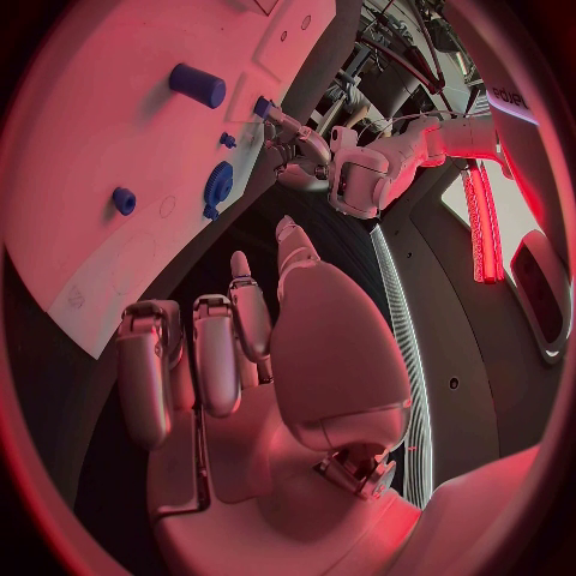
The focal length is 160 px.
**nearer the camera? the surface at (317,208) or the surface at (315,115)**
surface at (315,115)

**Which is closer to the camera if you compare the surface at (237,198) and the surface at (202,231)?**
surface at (202,231)

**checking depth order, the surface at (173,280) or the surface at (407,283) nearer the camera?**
surface at (173,280)

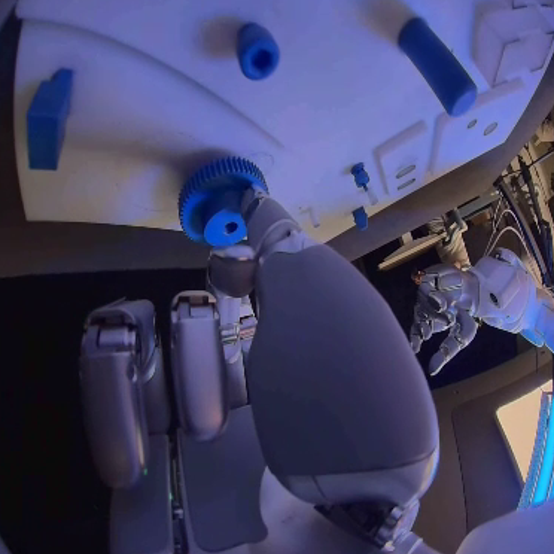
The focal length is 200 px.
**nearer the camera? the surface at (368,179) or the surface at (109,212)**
surface at (109,212)

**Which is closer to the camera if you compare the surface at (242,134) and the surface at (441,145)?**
surface at (242,134)

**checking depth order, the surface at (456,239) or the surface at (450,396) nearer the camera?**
surface at (456,239)

